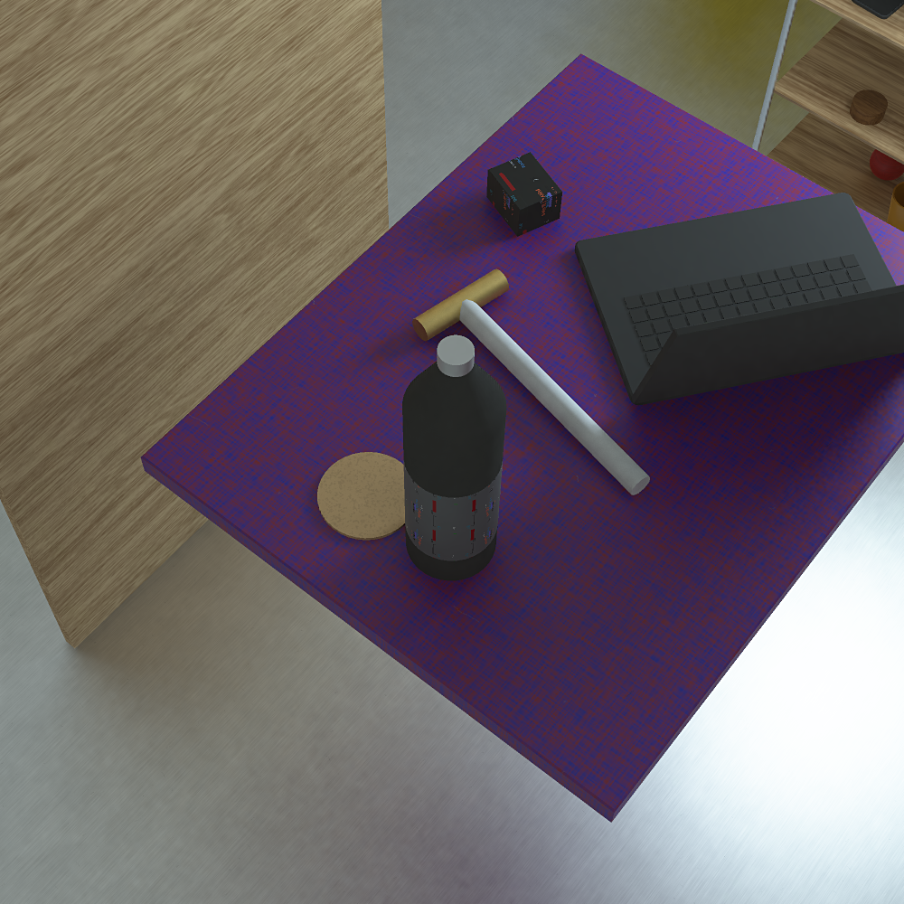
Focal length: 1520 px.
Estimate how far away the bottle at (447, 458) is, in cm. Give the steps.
Actual size: about 8.5 cm
Endpoints: (403, 458), (502, 458)
Apparent size = 502 - 403 = 99 px
Depth = focal length * actual size / apparent size = 1520 * 8.5 / 99 = 130.5 cm
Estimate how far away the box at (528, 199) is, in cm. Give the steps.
Actual size: about 8.2 cm
Endpoints: (501, 164), (547, 223)
Apparent size = sqrt((547 - 501)^2 + (223 - 164)^2) = 75 px
Depth = focal length * actual size / apparent size = 1520 * 8.2 / 75 = 166.2 cm
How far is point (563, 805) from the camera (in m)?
2.237
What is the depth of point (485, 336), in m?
1.581
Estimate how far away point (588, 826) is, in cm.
222.0
